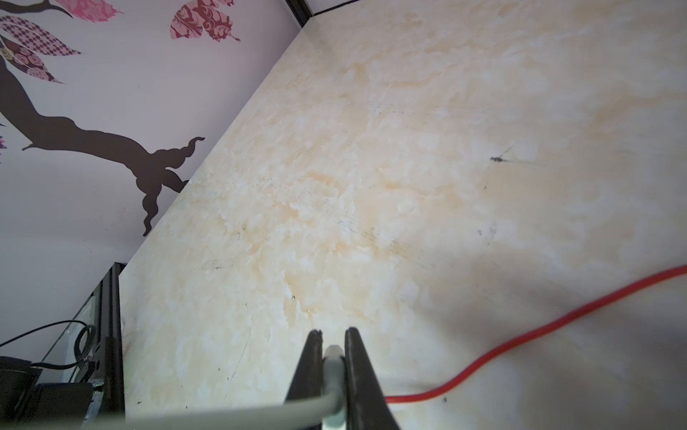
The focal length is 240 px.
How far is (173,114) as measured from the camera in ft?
1.767

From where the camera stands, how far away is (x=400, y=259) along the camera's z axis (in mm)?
192

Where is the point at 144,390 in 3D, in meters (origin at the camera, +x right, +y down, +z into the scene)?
(-0.223, 0.208, 0.286)

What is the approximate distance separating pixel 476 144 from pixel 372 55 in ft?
0.763

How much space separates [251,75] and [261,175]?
0.377 m

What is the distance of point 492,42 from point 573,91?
0.101m

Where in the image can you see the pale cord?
[331, 372]

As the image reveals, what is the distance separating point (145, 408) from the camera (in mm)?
270

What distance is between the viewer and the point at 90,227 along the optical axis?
50.5cm

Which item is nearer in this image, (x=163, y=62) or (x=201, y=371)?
(x=201, y=371)

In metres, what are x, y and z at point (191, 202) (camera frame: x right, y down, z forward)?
(-0.276, -0.002, 0.469)

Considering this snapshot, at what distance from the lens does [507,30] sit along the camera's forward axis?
0.240 m

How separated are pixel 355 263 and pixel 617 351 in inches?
5.97

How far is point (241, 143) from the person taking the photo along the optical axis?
46.8 cm

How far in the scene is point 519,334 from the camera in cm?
13.5

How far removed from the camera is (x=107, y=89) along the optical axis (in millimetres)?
461

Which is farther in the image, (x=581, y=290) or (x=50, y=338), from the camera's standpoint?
(x=50, y=338)

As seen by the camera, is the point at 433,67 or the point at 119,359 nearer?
the point at 433,67
